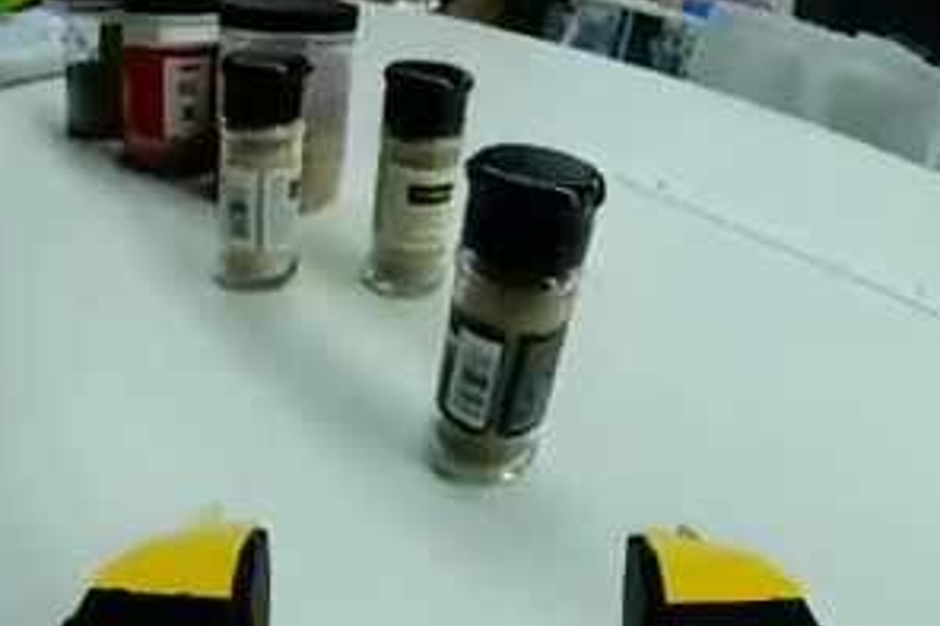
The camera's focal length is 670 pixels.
| true width of the jar located at (261, 84) | 4 centimeters |
| farther one between the small spice bottle located at (531, 211) and the jar located at (261, 84) | the jar |
